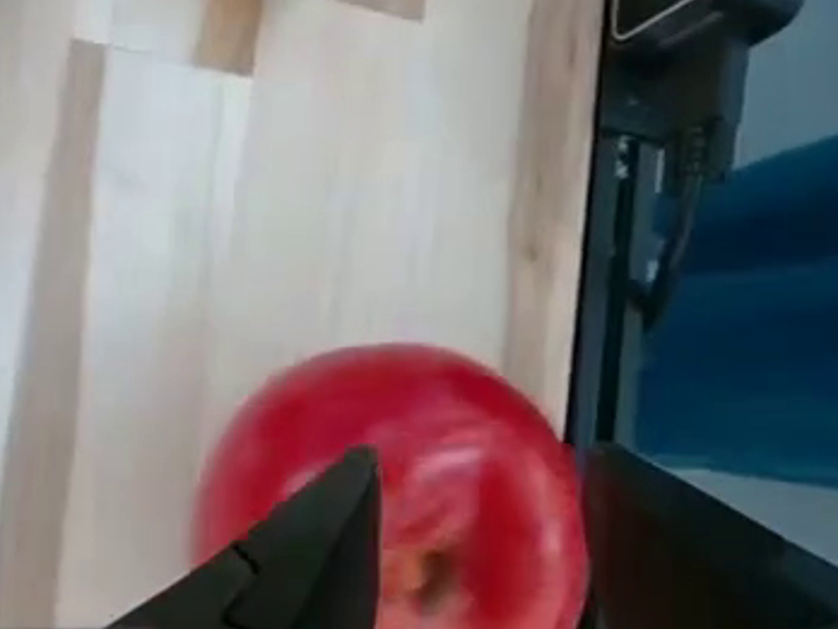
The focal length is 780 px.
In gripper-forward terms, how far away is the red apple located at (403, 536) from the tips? approximately 25 mm
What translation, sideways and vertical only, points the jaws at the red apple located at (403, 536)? 11 mm to the left; 26 mm down
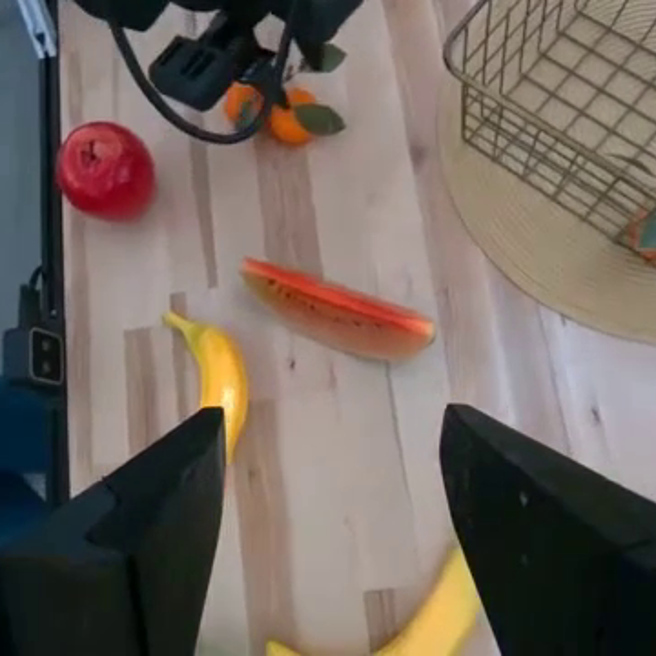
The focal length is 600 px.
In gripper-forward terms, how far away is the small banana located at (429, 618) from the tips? approximately 219 mm
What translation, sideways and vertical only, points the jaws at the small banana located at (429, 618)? 96 mm to the right; 278 mm down
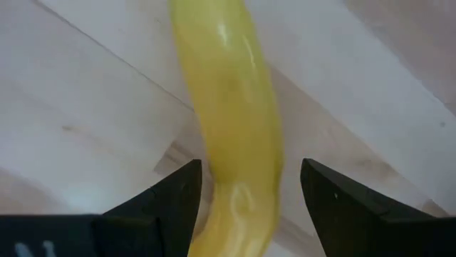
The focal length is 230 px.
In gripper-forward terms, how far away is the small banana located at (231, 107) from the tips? approximately 10 mm
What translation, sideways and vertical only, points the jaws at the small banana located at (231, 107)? 10 mm to the left; 27 mm up
